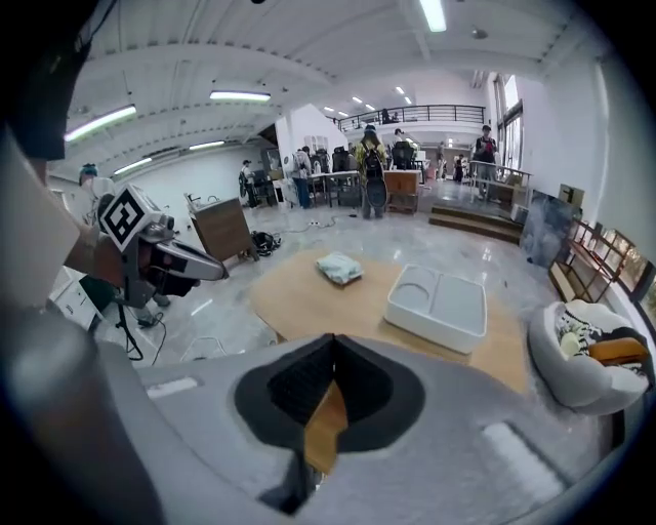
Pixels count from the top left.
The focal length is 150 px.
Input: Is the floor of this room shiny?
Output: Yes, the floor is glossy and reflects the light.
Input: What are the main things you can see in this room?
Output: Table, white tray, folded cloth, armchair, people, ceiling lights
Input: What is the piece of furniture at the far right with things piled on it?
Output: A light-coloured armchair
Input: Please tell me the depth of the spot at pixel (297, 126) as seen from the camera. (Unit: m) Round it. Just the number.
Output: 3.6
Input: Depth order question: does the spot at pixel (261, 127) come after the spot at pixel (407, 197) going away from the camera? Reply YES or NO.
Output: YES.
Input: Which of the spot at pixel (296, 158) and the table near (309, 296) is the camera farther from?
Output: spot at pixel (296, 158)
